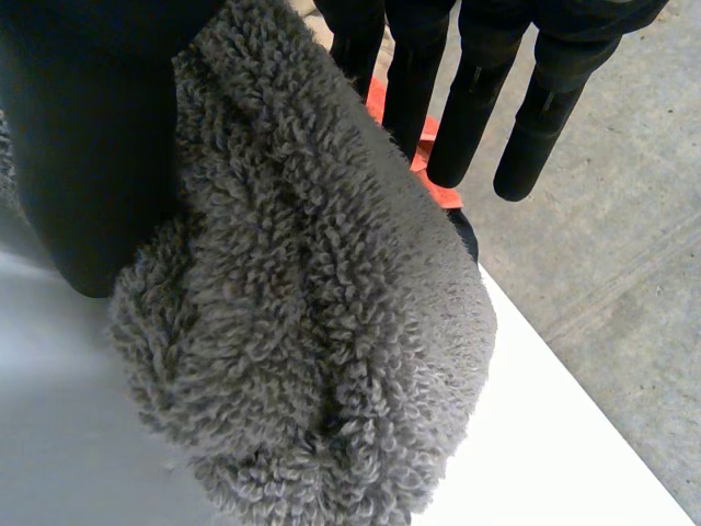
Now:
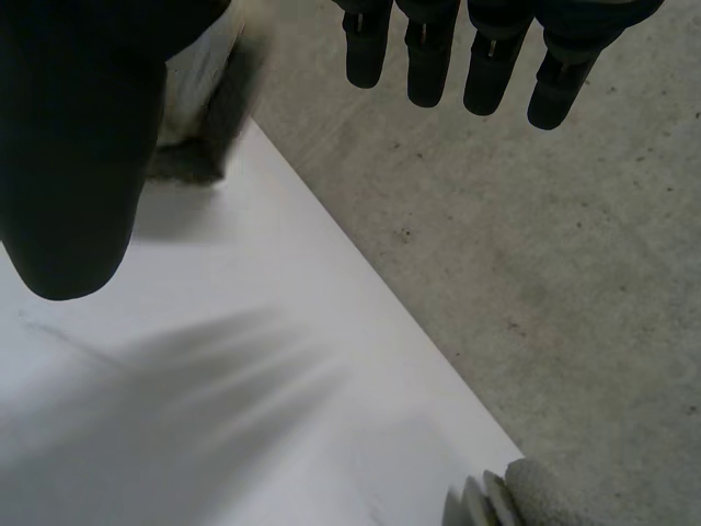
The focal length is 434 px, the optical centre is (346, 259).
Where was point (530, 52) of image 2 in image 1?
out of view
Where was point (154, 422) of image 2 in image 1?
out of view
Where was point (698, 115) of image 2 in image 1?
out of view
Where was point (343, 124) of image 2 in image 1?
[620, 295]
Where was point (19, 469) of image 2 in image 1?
out of view
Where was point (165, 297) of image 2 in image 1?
out of view
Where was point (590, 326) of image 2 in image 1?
out of view
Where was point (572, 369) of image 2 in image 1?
out of view
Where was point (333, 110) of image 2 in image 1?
[605, 276]
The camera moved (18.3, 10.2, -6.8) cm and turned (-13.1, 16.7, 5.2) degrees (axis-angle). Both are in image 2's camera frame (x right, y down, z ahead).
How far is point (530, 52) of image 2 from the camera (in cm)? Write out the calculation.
Same point in image 1: out of view, so can't triangulate
Estimated depth: about 59.0 cm
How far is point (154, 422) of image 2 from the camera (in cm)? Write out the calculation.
Same point in image 1: out of view, so can't triangulate
Estimated depth: about 20.7 cm
